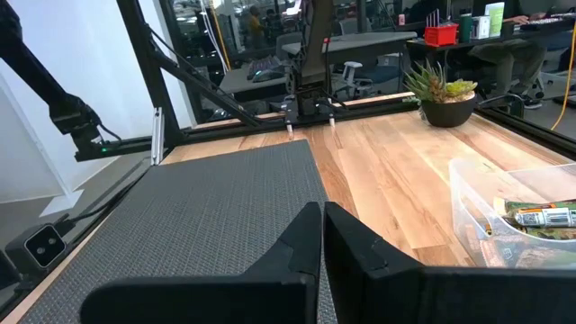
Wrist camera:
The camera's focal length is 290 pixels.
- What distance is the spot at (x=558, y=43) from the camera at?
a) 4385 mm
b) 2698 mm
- b
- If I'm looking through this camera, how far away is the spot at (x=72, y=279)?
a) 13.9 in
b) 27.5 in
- a
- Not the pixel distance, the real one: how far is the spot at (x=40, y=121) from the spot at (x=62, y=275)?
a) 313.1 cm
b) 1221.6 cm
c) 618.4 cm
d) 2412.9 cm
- a
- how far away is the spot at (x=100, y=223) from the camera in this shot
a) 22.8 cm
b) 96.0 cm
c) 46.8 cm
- c
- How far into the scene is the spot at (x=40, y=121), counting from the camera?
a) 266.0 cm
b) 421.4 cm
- a
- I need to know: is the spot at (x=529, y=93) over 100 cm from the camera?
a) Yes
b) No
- a
